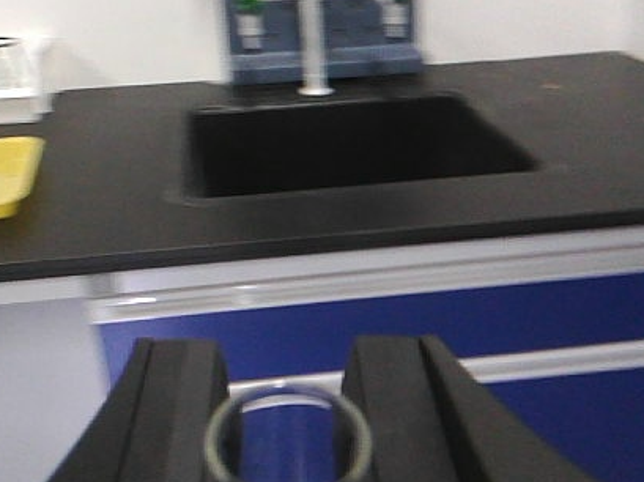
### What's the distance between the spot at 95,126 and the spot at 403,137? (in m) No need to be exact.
About 0.57 metres apart.

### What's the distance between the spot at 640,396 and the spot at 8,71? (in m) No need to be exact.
About 1.17 metres apart.

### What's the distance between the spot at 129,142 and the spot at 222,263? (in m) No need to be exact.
About 0.41 metres apart.

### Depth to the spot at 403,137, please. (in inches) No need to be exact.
Depth: 58 inches.

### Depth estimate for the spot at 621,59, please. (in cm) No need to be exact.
163 centimetres or so.

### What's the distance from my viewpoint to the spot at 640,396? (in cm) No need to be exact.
116 centimetres from the camera.

